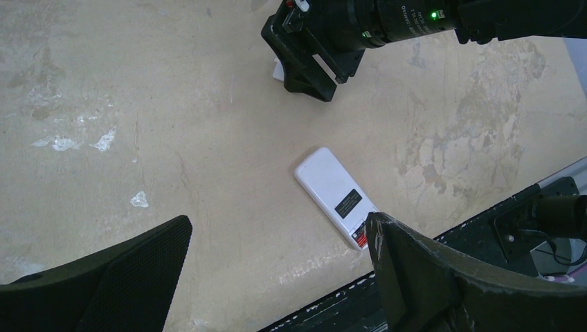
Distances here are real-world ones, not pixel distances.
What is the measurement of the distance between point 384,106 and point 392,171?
92 millimetres

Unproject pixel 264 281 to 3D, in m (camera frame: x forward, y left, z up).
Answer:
(0.336, 0.039, -0.128)

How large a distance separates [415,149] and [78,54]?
42.3 cm

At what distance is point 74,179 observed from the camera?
0.29m

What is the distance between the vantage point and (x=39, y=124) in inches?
11.42

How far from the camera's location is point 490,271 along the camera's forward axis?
7.7 centimetres

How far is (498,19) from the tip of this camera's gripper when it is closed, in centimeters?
17.1

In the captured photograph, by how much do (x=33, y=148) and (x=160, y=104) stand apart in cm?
12.4

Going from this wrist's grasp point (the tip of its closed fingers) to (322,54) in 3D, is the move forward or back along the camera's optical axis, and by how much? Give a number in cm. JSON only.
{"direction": "forward", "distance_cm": 12.5}

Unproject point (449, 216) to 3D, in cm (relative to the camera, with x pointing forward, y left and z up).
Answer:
(42.6, -21.8, -6.8)

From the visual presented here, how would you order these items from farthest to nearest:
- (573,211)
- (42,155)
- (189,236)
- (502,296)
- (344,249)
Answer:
(573,211) → (344,249) → (42,155) → (189,236) → (502,296)

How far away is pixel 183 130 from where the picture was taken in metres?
0.33

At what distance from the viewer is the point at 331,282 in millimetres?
360

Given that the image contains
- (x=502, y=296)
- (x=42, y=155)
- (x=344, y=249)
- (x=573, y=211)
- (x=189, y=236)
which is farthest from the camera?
(x=573, y=211)

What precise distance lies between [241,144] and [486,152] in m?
0.38

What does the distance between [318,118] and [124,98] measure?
221 mm

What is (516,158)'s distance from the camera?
481 millimetres

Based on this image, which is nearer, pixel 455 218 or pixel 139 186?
pixel 139 186

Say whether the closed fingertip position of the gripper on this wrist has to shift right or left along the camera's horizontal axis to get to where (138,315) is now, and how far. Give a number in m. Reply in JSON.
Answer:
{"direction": "left", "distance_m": 0.044}

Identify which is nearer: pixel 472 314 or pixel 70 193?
pixel 472 314

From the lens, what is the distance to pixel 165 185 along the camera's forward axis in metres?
0.32

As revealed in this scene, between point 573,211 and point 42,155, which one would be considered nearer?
point 42,155

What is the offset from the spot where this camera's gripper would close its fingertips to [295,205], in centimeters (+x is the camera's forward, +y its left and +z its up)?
(21.0, -0.5, -2.0)

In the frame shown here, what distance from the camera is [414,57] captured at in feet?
1.45

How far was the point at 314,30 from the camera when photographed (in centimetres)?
25.8

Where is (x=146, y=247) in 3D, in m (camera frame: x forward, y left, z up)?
(0.101, 0.052, -0.027)

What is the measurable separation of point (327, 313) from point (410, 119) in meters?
0.28
